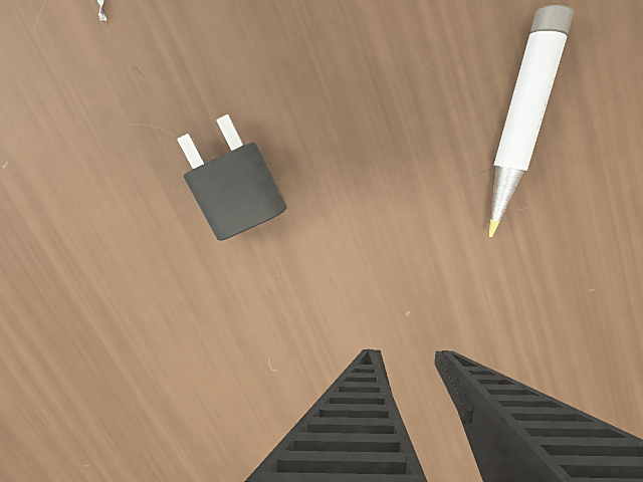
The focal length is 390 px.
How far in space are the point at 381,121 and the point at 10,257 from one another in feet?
0.72

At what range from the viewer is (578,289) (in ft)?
0.76

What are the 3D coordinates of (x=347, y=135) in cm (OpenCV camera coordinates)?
(1.4, -5.6, 20.5)

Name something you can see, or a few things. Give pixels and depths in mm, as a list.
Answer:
- plug [232,184]: 190 mm
- marker [528,103]: 188 mm

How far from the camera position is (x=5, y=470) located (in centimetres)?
25.9

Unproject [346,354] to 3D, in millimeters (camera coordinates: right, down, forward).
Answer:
(15, 71, 240)

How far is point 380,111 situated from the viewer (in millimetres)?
202

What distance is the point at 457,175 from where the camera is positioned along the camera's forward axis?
0.21 metres

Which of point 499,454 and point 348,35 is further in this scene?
point 348,35

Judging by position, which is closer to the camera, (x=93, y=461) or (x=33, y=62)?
(x=33, y=62)

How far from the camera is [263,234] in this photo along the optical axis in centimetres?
21.9

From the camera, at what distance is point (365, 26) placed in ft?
0.63

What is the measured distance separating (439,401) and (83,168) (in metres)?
0.25

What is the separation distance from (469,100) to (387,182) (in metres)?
0.06

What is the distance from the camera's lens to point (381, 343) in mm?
238

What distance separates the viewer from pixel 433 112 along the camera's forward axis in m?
0.20

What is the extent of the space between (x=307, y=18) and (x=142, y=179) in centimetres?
12.0

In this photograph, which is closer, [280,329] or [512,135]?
[512,135]
